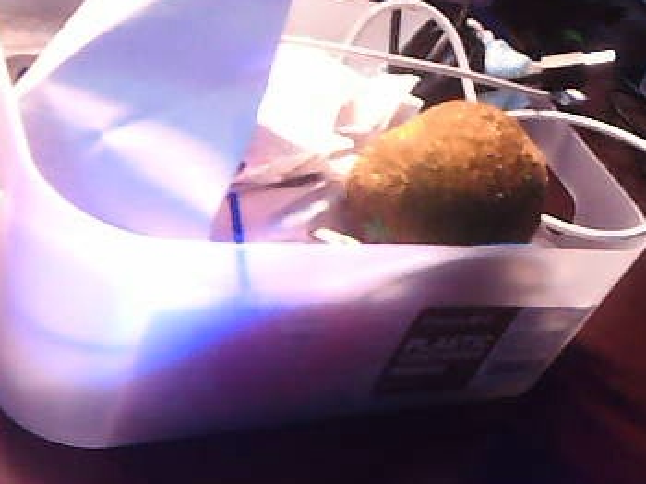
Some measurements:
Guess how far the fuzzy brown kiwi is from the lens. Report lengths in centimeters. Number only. 26.1
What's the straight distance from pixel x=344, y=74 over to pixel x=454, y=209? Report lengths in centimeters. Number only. 10.1
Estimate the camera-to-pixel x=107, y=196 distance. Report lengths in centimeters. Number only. 23.8
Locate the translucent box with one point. x=179, y=337
